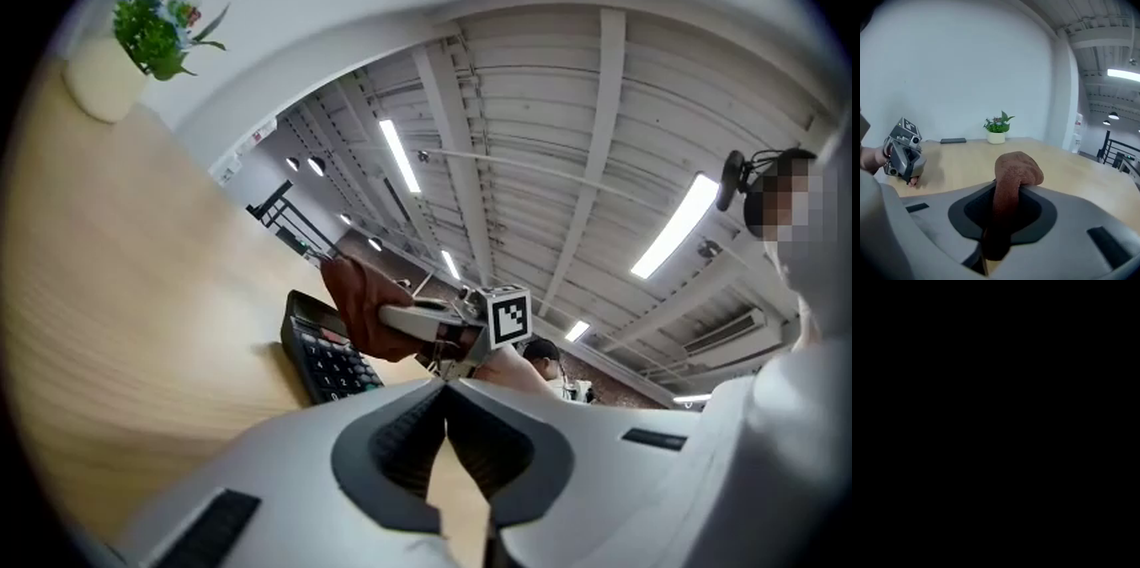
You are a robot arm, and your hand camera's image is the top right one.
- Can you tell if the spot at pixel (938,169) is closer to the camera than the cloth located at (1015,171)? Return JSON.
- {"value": false}
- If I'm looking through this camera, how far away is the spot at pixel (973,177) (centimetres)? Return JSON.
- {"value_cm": 24.1}
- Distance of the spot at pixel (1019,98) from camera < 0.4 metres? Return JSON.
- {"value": false}
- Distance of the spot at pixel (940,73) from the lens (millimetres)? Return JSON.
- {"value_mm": 389}
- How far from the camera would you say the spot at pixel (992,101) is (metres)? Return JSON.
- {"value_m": 0.628}
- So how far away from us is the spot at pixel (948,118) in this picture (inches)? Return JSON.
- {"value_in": 20.0}
